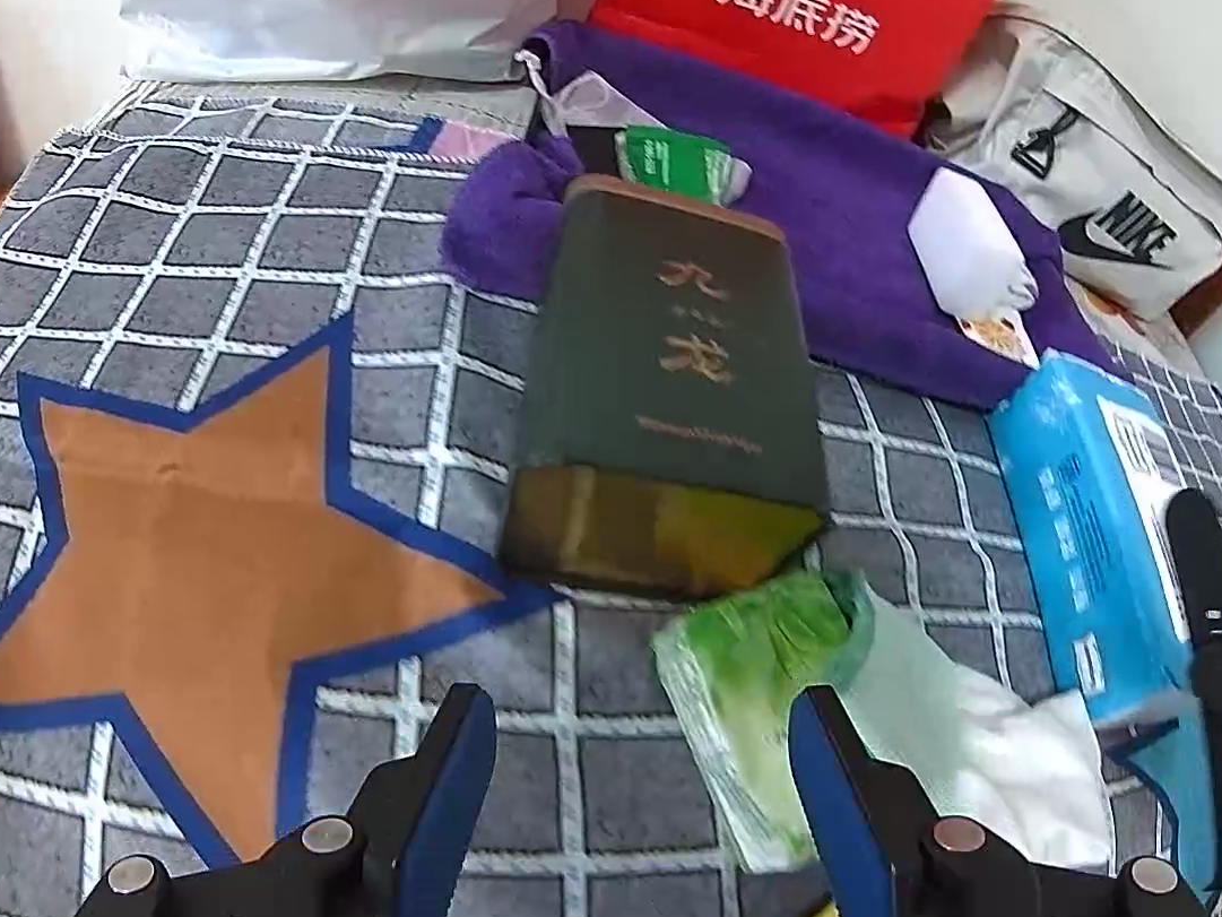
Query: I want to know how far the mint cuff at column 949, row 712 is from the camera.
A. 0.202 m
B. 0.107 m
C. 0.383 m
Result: A.
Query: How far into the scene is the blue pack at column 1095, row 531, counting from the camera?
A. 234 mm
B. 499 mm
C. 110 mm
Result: A.
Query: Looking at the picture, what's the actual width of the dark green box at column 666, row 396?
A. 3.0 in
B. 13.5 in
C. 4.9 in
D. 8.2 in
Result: A.
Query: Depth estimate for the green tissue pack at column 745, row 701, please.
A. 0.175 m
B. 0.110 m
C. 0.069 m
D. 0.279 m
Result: A.
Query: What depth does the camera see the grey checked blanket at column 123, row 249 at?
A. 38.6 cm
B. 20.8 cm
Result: B.
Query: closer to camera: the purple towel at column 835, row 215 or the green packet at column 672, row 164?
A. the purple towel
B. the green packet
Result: B.
